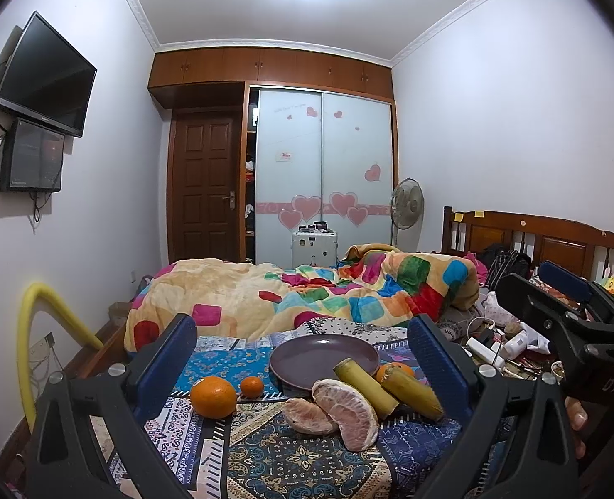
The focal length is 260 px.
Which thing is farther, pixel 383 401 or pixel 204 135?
pixel 204 135

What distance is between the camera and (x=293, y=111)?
2168mm

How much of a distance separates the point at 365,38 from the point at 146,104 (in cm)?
225.4

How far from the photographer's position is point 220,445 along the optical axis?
9.09 inches

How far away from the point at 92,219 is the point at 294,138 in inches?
71.96

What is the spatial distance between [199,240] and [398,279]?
236.6 centimetres

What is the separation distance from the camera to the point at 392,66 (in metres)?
2.196

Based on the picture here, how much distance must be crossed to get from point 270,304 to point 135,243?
185.2 cm

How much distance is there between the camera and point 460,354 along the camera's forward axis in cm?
7.9

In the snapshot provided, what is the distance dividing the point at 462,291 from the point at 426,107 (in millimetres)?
1802

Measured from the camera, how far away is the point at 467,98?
134.0 cm

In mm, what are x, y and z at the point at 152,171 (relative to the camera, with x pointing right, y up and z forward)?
(-1650, 827, 2281)

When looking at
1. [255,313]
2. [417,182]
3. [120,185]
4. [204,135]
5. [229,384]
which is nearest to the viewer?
[229,384]

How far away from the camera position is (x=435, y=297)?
77.8cm

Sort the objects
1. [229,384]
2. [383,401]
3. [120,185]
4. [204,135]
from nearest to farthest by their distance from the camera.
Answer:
[383,401] < [229,384] < [120,185] < [204,135]

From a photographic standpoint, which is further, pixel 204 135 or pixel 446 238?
pixel 204 135

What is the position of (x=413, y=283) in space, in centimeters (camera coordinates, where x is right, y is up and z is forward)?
(40.3, -13.1, 90.8)

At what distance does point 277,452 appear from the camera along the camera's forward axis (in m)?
0.229

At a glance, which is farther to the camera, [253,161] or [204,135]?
[204,135]

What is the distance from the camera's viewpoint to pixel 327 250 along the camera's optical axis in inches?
79.14

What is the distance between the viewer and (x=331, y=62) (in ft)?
6.914

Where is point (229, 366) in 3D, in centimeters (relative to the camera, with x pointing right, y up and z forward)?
(-14.2, -21.4, 41.8)

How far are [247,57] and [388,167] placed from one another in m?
1.816
